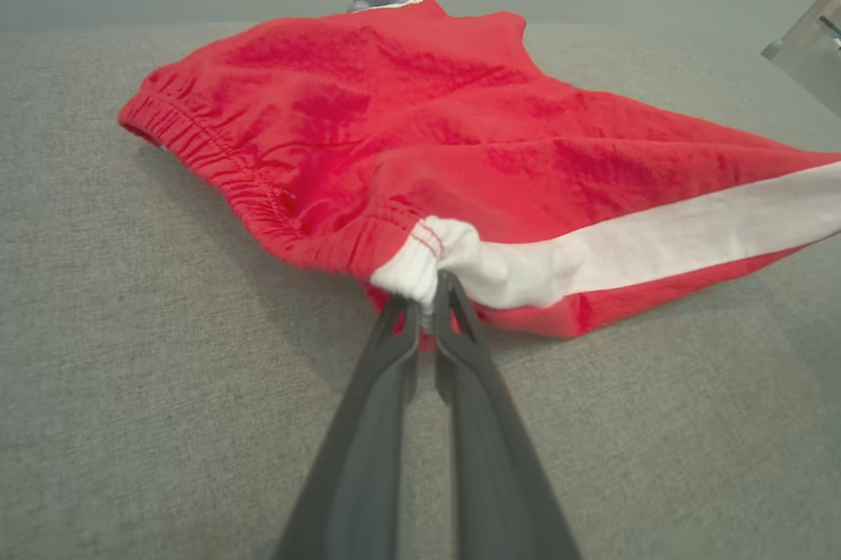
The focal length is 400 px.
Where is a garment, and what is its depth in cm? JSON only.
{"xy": [663, 220], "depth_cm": 19.8}
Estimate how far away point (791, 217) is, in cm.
18.3
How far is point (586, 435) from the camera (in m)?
0.171
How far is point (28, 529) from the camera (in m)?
0.117
